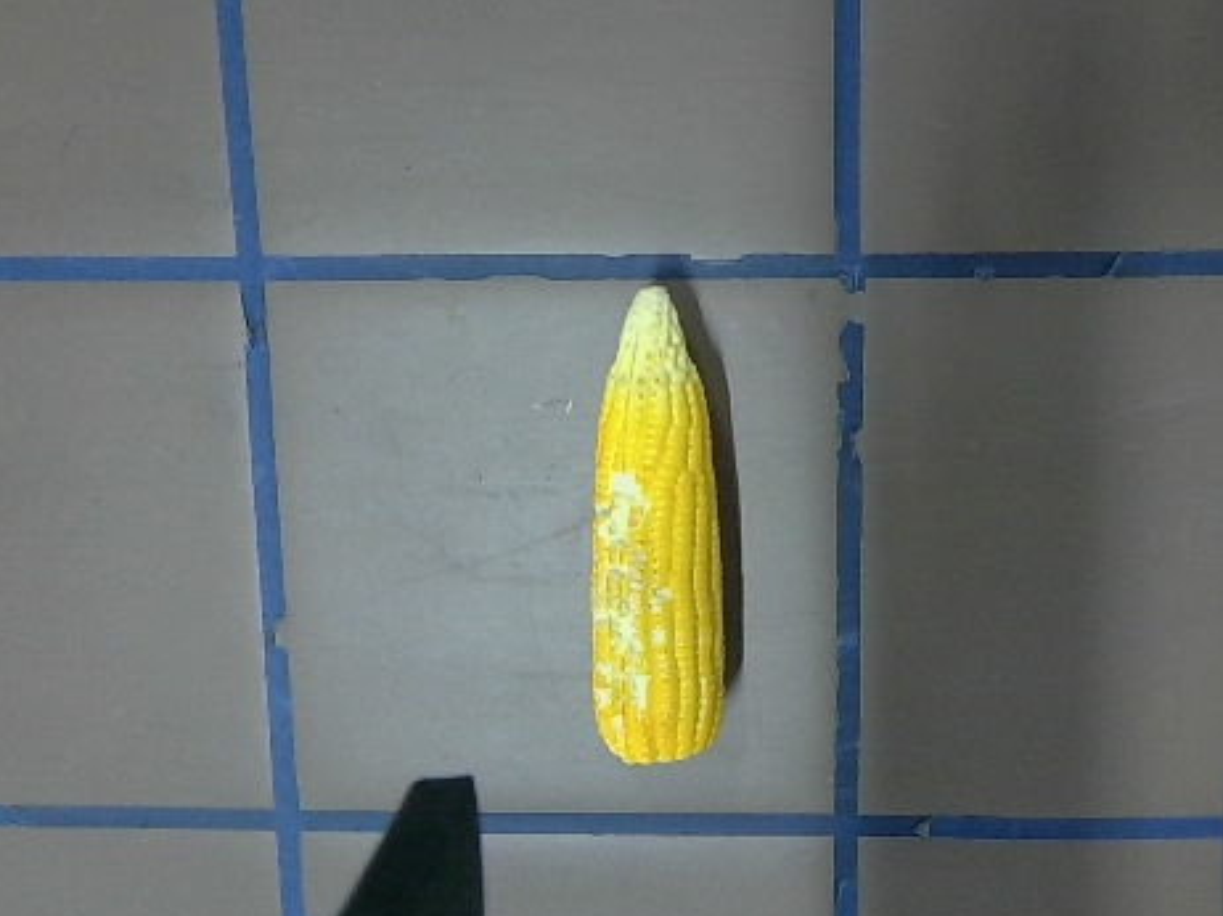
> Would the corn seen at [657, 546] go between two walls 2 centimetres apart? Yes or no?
No
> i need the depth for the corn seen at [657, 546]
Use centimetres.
45.7 centimetres
